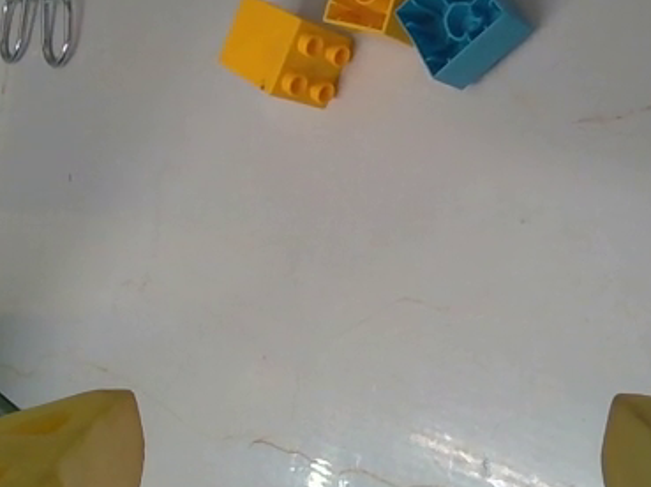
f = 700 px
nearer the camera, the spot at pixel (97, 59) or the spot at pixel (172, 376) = The spot at pixel (172, 376)
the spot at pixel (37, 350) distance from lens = 44.2 cm
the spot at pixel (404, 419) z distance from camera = 25.6 cm
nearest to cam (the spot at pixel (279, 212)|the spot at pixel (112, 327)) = The spot at pixel (279, 212)
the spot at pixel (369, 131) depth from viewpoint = 27.1 cm
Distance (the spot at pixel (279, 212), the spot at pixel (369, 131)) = 5.8 cm
